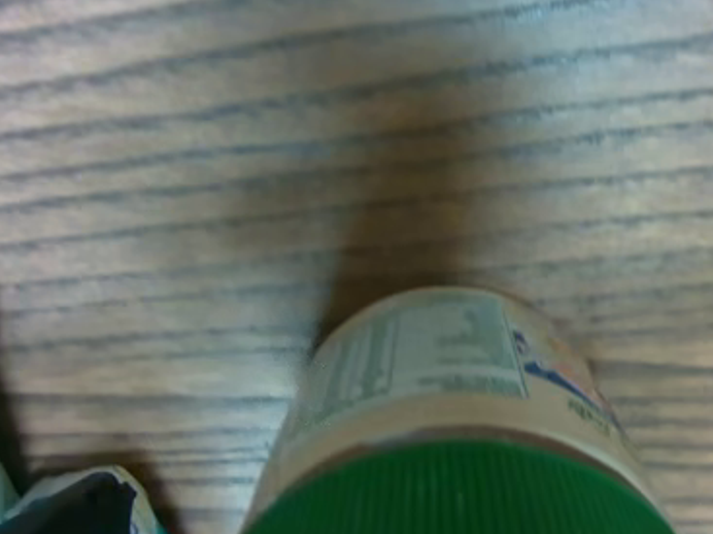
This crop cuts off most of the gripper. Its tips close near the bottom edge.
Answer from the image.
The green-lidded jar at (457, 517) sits 2.9 centimetres from the gripper's fingertips.
